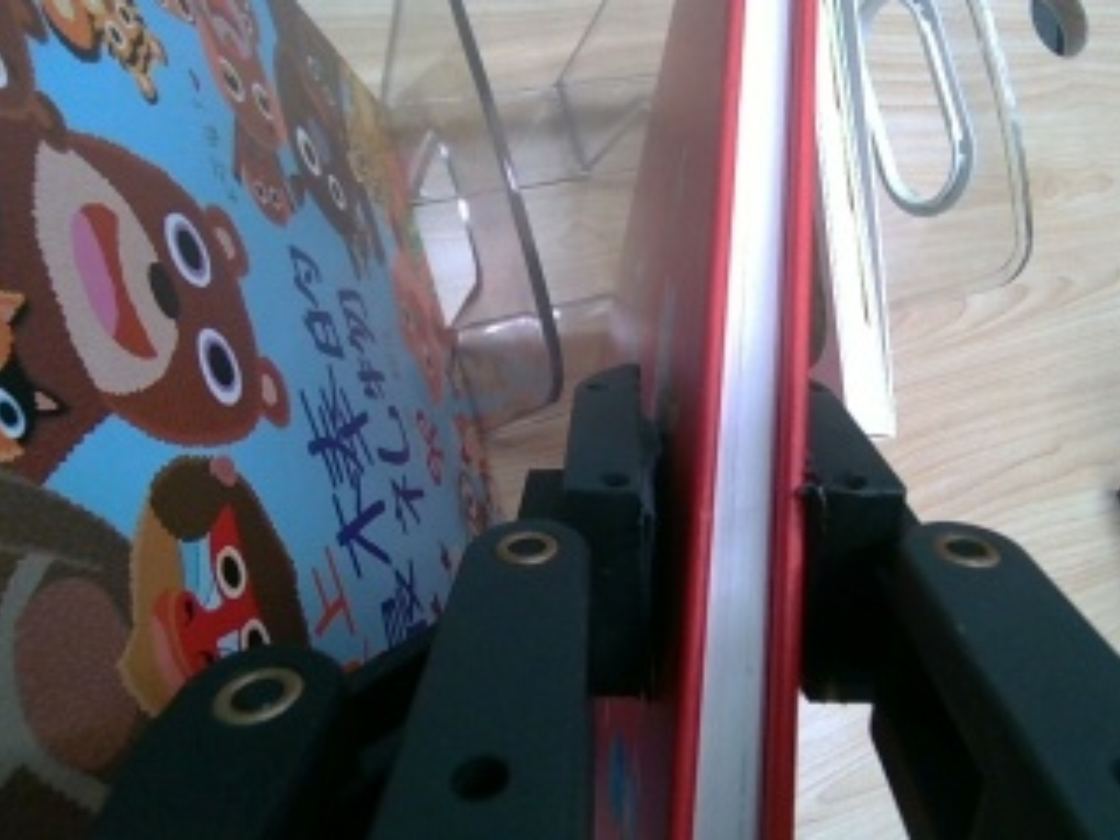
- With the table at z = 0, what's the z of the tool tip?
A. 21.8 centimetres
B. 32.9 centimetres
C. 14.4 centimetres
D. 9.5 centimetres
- A
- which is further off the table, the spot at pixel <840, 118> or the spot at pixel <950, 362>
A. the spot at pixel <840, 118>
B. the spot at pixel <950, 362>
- A
